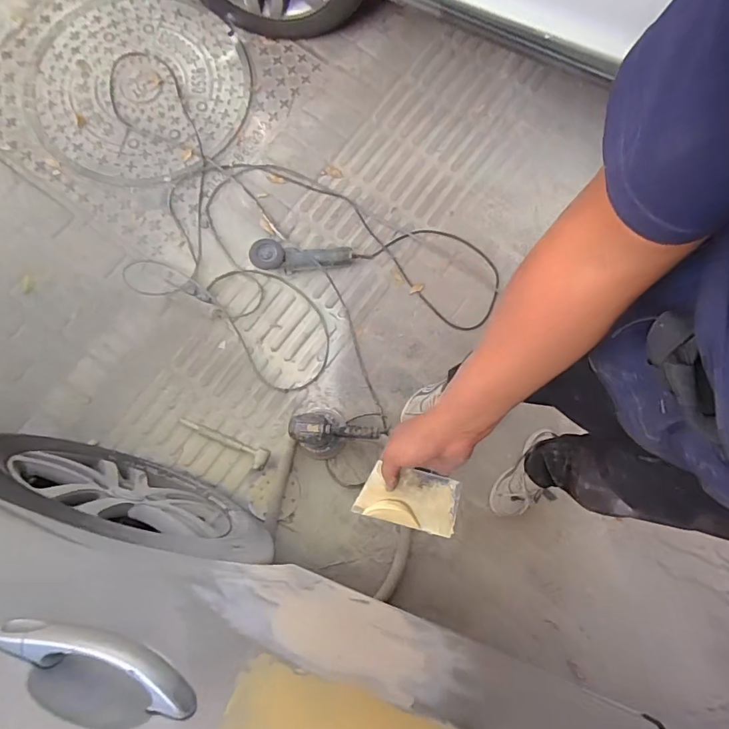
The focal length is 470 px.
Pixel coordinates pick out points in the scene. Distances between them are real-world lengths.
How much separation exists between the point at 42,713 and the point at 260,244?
45.19 inches

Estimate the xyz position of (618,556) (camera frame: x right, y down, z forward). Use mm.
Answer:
(718, 543, 1323)

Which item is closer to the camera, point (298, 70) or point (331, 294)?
point (331, 294)

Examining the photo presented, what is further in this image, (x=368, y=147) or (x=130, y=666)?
(x=368, y=147)

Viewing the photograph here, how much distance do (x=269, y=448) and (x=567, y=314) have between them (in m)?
1.044

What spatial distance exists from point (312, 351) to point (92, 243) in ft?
2.468

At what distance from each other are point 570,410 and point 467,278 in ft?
2.783

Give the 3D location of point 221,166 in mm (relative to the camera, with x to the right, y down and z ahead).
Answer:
(-454, -628, 1483)

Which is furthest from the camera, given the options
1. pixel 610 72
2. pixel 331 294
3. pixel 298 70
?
pixel 298 70

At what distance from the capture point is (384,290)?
4.644ft

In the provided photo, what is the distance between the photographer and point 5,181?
141.5cm

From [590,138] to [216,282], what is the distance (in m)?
1.316

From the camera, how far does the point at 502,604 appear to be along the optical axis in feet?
4.190

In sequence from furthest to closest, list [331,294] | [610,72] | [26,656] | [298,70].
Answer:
[298,70], [331,294], [610,72], [26,656]

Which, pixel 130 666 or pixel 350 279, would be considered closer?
pixel 130 666

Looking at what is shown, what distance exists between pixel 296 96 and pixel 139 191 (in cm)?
59.9

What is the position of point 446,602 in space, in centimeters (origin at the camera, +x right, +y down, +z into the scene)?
(22.3, 64.4, 126.7)

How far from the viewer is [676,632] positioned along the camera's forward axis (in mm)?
1254

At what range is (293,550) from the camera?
1262 mm

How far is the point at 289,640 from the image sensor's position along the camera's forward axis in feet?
1.798

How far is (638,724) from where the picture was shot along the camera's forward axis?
788mm

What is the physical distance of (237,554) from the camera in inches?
33.07

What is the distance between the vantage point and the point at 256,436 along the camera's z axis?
1.324 meters
